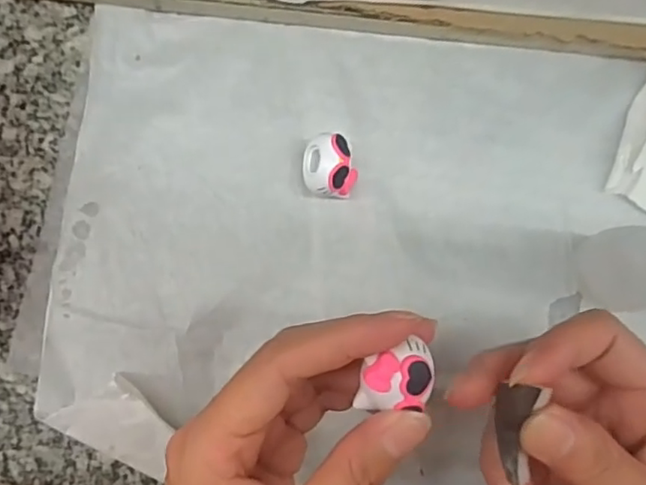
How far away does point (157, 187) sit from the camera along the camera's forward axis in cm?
25.5

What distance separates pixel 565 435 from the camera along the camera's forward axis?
0.569 feet

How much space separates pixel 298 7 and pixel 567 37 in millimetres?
115

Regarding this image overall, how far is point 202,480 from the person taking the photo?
161mm

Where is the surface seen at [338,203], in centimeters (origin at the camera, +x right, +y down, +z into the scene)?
(0.7, -1.7, 26.3)

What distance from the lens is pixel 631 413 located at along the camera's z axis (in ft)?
0.63

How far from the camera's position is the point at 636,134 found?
0.26m

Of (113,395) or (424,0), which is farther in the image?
(424,0)

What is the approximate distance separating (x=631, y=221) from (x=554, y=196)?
0.110 feet

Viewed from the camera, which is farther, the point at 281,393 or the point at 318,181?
the point at 318,181

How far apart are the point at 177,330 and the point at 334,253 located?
0.07 meters

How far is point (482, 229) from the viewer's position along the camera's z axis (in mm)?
264

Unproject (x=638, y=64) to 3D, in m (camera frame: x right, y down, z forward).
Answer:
(0.137, -0.077, 0.275)

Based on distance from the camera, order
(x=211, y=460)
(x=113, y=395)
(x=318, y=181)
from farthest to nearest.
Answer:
(x=318, y=181) > (x=113, y=395) > (x=211, y=460)

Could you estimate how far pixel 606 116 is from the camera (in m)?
0.27

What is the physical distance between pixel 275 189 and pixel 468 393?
12.2 cm

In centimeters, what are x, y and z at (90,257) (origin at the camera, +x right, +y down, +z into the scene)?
(-9.6, 0.6, 24.4)

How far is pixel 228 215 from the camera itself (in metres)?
0.25

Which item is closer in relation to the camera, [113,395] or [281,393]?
[281,393]

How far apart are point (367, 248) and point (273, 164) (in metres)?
0.05

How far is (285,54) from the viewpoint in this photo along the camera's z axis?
0.28 meters

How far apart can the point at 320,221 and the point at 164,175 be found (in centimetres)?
6.9

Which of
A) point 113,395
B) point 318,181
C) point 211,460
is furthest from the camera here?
point 318,181
